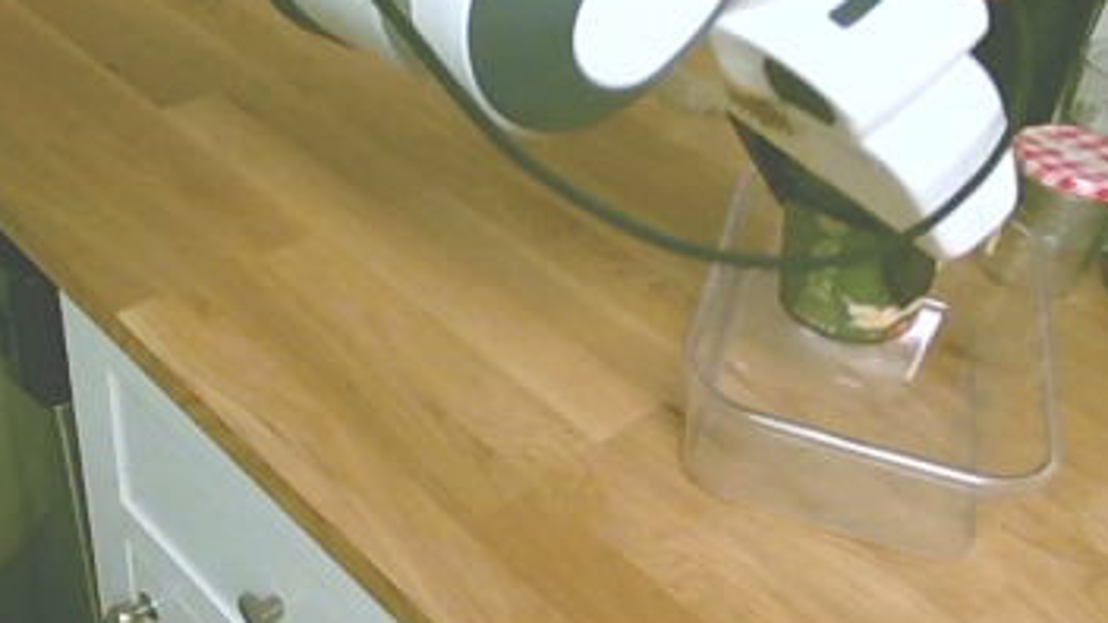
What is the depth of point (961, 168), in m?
0.440
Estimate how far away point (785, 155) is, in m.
0.596
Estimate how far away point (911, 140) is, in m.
0.430
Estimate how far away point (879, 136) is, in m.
0.431
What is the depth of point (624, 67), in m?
0.377
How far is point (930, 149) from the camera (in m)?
0.432
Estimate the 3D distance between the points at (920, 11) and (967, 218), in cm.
8.3
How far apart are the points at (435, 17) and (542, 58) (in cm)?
3.5
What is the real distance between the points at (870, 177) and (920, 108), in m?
0.055
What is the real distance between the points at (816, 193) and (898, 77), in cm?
21.4
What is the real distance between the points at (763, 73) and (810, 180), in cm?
18.3
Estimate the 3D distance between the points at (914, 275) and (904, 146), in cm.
14.6
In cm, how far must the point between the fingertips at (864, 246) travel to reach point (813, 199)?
3.6
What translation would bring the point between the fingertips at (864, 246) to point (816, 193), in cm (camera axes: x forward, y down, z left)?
1.4, -2.8, 1.9
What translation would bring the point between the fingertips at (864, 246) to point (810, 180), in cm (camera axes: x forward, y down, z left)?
0.6, -3.3, 2.5
